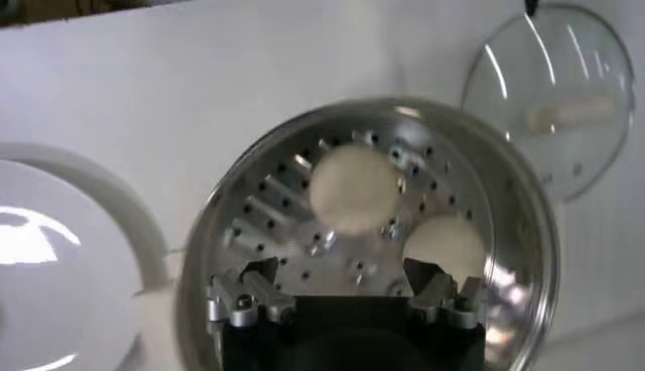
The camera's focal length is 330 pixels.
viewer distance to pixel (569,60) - 48.9cm
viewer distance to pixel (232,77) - 40.7cm
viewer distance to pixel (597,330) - 52.7cm
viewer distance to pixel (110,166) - 39.6cm
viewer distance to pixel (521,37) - 46.9cm
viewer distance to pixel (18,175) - 37.4cm
